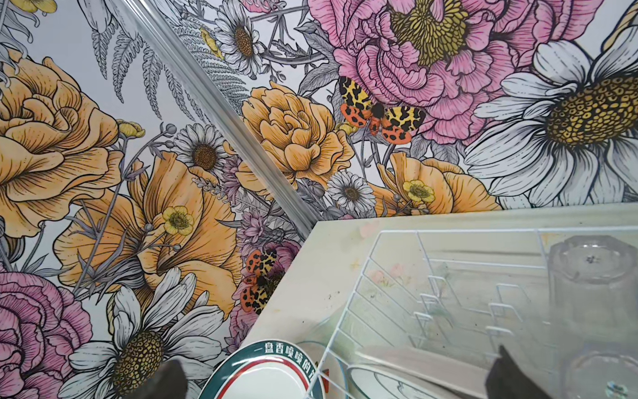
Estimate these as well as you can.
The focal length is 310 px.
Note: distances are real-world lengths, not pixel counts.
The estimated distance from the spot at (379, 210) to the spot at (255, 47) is 40.5 cm.
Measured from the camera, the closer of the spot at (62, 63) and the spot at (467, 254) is the spot at (467, 254).
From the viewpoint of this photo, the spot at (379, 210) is 70.2 cm away.
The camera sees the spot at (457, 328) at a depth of 40.5 cm.
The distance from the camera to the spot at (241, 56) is 60.2 cm.
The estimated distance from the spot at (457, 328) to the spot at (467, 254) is 11.8 cm.
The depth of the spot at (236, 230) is 73.7 cm.
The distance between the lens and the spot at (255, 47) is 56.8 cm.
